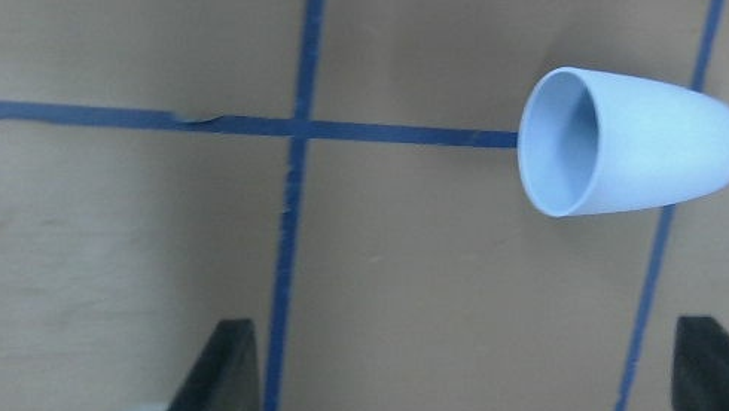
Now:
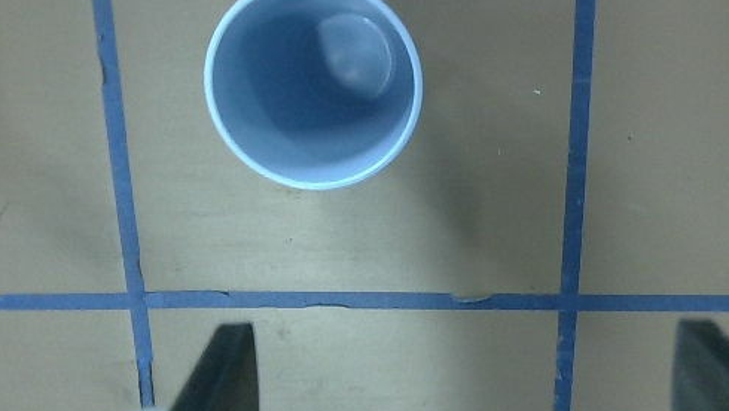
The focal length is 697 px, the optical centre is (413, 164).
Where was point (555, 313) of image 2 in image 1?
[286, 139]
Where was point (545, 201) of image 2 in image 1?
[281, 16]
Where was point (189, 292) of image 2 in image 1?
out of view
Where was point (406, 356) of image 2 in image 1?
[117, 184]
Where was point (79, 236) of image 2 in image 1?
out of view
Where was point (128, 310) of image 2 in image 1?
out of view
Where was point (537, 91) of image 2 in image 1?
out of view
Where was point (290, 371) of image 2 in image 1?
out of view
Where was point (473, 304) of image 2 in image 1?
[198, 126]
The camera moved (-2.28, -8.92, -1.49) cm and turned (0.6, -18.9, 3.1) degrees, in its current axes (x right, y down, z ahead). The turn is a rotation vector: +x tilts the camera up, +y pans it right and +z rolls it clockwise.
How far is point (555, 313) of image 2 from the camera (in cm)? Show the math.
Same point in image 1: (286, 139)
Lens distortion: small
Without the rotation = (286, 139) rotated by (-0.6, 18.9, -3.1) degrees = (517, 147)
Disparity in y = 147 - 313 = -166 px
Pixels from centre = 147 - 164 = -17 px
Depth = (focal length * move down - pixels from centre * move ahead) / disparity = (697 * (-8.92) - (-17) * (-1.49)) / (-166) = (-6217.24 - 25.33) / (-166) = -6242.57 / (-166) = 37.6 cm
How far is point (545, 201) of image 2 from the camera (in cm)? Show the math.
Same point in image 1: (281, 16)
Lens distortion: small
Without the rotation = (281, 16) rotated by (-0.6, 18.9, -3.1) degrees = (506, 26)
Disparity in y = 26 - 201 = -175 px
Pixels from centre = 26 - 164 = -138 px
Depth = (focal length * move down - pixels from centre * move ahead) / disparity = (697 * (-8.92) - (-138) * (-1.49)) / (-175) = (-6217.24 - 205.62) / (-175) = -6422.86 / (-175) = 36.7 cm
